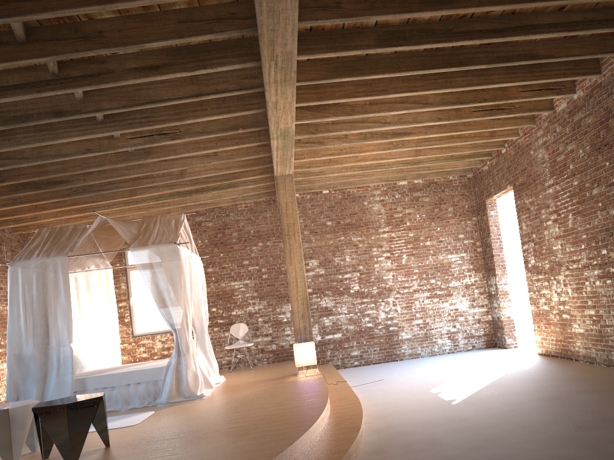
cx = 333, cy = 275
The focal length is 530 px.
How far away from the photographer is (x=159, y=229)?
25.3 feet

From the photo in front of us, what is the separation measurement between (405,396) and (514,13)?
15.0 ft

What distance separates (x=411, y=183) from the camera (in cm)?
1114

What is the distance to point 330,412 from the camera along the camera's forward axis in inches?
228

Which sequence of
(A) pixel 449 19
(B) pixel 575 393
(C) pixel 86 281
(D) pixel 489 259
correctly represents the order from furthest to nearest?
(D) pixel 489 259
(C) pixel 86 281
(B) pixel 575 393
(A) pixel 449 19

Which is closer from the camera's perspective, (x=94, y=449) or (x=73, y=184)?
(x=94, y=449)

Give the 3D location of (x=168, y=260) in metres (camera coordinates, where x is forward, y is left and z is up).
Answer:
(7.16, 2.24, 0.21)

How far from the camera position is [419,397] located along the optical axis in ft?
22.1

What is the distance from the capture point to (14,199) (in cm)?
813

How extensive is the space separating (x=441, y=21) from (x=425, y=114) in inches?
93.9

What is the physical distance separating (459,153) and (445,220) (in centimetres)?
200

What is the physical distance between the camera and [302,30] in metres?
5.02

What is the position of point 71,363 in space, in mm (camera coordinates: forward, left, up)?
(6876, 3397, -1140)

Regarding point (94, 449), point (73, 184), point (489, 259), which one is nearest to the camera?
point (94, 449)

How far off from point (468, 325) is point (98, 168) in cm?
757

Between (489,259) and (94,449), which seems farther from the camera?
(489,259)

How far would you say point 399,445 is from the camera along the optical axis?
4.67m

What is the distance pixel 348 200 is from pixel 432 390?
512 centimetres

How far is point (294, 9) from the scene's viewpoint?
3766 mm

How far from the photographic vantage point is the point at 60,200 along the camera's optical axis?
8.26 metres

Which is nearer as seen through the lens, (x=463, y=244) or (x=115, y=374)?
(x=115, y=374)

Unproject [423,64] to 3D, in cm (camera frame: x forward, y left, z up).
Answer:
(574, -96, 230)

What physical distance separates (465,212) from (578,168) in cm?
398
